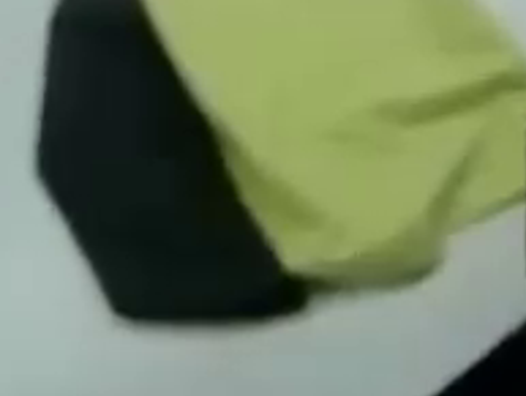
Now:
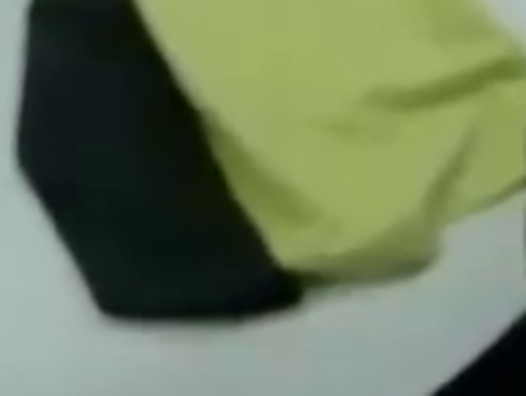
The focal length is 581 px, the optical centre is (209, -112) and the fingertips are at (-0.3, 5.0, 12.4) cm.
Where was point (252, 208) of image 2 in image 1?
[260, 216]
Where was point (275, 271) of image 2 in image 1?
[282, 277]
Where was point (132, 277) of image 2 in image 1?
[145, 282]
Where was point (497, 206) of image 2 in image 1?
[499, 215]
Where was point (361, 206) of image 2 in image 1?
[366, 213]
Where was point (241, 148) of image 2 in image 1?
[250, 158]
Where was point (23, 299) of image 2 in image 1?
[39, 301]
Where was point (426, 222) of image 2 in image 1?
[430, 230]
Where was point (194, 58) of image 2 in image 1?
[207, 71]
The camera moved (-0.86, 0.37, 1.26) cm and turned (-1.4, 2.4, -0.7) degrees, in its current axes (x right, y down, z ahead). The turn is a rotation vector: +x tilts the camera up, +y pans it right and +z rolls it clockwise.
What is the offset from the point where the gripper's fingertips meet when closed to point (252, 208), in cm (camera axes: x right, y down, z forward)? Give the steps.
In image 1: (260, 216)
Lens distortion: too large to triangulate
Estimated depth ≈ 27.4 cm
Right of the camera ≈ 2.3 cm
Down from the camera ≈ 17.0 cm
From the fingertips = (right, down, depth) - fingertips = (2.3, 17.0, 27.4) - (-0.3, 5.0, 12.4) = (2.6, 12.0, 15.0) cm
If I closed now, would that point be between the fingertips? no
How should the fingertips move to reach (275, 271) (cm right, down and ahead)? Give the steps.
In image 1: (282, 277)
Lens distortion: significant, but it mostly cancels in the depth
Corrected for the turn = (282, 277) rotated by (1.4, -2.4, 0.7) degrees = (252, 256)
Disparity in x = 252 - 275 = -23 px
Pixels from centre = 252 - 209 = 43 px
Depth = (focal length * move right - pixels from centre * move ahead) / disparity = (581 * (-0.86) - 43 * 1.26) / (-23) = (-499.66 - 54.18) / (-23) = -553.84 / (-23) = 24.1 cm
Right of the camera ≈ 3.3 cm
Down from the camera ≈ 19.0 cm
From the fingertips = (right, down, depth) - fingertips = (3.3, 19.0, 24.1) - (-0.3, 5.0, 12.4) = (3.6, 14.0, 11.7) cm
If I closed now, would that point be between the fingertips? no
